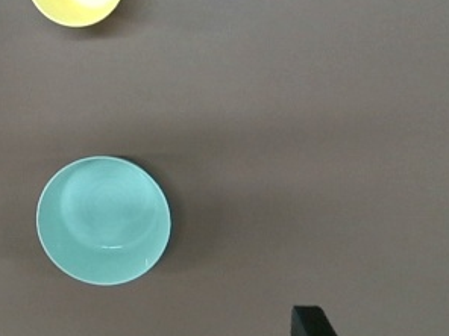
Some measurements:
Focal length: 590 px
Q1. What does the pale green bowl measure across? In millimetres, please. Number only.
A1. 121

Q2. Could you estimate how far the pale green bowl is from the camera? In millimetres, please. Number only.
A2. 568

